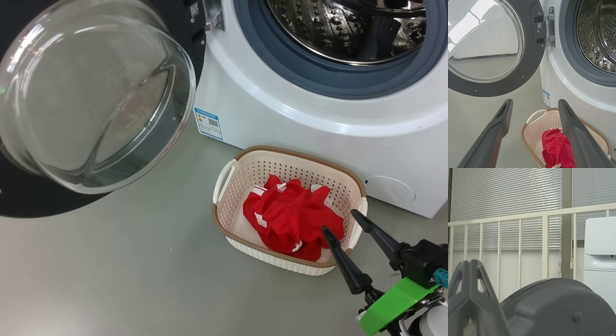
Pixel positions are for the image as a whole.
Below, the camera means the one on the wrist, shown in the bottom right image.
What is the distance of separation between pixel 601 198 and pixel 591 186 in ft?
0.267

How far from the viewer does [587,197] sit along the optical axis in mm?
1163

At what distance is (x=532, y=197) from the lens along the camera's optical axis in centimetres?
125.8

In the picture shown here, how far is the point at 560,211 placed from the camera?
3.730 ft

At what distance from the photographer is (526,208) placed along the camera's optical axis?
4.177ft

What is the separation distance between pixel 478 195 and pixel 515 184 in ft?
0.959

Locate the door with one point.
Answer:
(554, 310)

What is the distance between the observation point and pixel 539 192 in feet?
4.077

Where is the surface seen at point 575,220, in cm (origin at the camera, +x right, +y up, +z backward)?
(21.6, 16.6, -113.0)

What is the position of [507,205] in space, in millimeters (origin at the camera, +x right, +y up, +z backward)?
(-154, 298, -1320)

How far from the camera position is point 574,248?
110.8 cm

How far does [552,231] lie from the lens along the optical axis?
117.5 centimetres

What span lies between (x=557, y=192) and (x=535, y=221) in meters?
0.205

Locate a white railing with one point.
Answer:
[500, 222]

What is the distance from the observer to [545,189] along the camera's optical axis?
1.231 m
